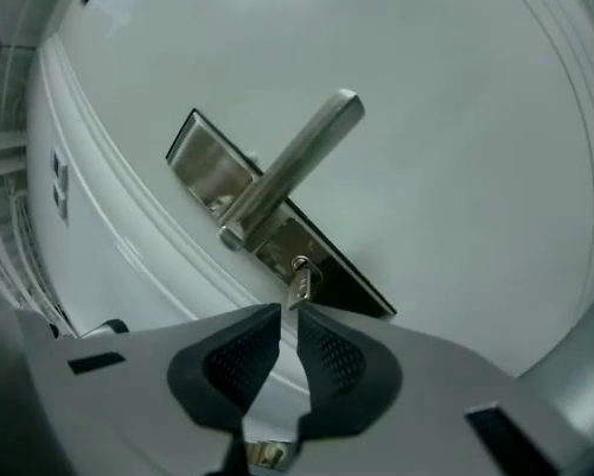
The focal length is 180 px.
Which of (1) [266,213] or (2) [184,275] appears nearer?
(1) [266,213]

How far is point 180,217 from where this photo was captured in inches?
7.85

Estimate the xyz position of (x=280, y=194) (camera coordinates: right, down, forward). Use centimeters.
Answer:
(-1.0, -2.7, 10.6)

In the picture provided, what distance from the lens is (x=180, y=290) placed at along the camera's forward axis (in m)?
0.23

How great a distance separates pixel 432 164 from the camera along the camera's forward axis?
0.13 m

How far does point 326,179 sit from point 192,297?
0.23 m

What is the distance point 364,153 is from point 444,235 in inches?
4.71

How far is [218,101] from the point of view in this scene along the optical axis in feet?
0.45

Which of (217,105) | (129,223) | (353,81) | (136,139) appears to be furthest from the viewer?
(129,223)

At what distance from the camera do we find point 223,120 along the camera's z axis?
143 millimetres

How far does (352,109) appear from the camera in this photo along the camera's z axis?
76 mm

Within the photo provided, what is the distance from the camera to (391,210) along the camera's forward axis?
15.8 cm

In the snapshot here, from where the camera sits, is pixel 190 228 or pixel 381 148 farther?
pixel 190 228

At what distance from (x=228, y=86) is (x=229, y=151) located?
0.07m

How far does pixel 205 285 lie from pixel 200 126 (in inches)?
7.79

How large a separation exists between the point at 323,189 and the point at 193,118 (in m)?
0.15

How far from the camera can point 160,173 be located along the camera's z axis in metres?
0.18

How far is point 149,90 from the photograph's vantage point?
5.23 inches

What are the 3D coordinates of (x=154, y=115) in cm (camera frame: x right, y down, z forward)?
(-17.0, -14.2, 14.7)

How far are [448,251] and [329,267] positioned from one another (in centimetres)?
13.4

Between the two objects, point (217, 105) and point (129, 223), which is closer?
point (217, 105)

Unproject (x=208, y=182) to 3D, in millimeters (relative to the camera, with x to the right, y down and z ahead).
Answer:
(-90, -55, 163)

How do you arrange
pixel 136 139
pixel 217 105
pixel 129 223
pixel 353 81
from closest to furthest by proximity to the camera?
pixel 353 81, pixel 217 105, pixel 136 139, pixel 129 223
